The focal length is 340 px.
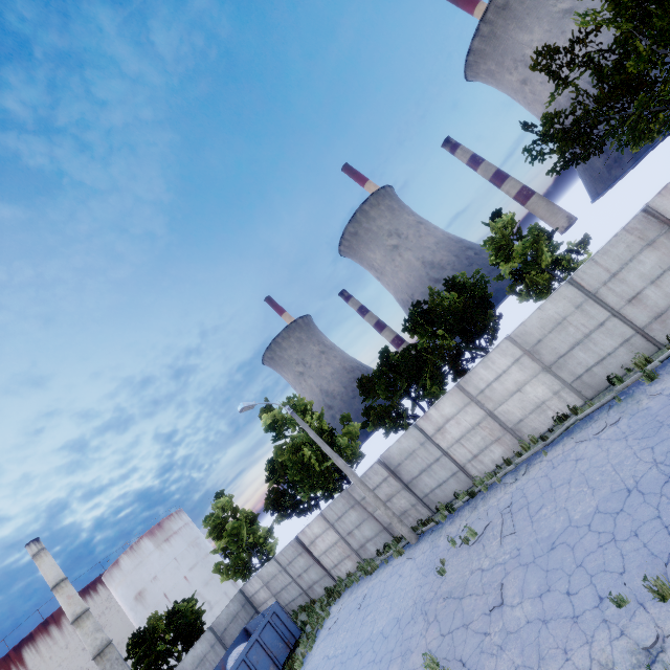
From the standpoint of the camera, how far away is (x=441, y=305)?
1850 centimetres

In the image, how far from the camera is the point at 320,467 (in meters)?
19.6

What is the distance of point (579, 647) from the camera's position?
626 centimetres

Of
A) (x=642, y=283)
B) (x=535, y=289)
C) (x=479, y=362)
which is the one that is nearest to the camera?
(x=642, y=283)

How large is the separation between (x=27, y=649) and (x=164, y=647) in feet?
217

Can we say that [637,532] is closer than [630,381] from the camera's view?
Yes

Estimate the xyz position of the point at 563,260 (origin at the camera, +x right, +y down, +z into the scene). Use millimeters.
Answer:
(11779, -3854, 17250)

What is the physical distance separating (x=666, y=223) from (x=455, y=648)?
1392cm

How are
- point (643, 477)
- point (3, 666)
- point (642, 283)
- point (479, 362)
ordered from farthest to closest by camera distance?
point (3, 666), point (479, 362), point (642, 283), point (643, 477)

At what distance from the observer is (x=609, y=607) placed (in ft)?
20.7

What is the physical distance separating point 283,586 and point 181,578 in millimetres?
36281

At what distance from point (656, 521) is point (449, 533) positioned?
27.1ft

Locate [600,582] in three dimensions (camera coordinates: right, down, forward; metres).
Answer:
(5.46, 5.09, 6.89)

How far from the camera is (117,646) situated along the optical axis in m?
64.8

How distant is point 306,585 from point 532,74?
9913 centimetres

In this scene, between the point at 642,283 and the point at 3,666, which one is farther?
the point at 3,666

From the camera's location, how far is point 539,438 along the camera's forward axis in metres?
13.0

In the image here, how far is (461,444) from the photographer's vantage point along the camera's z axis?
15156mm

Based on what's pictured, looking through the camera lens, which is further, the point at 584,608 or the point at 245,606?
the point at 245,606

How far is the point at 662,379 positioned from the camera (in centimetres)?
1015

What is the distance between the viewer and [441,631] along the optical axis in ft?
31.8

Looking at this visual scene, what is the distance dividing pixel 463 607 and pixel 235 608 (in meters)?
21.1

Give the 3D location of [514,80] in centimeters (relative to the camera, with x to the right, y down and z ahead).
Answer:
(4076, -5788, 7606)
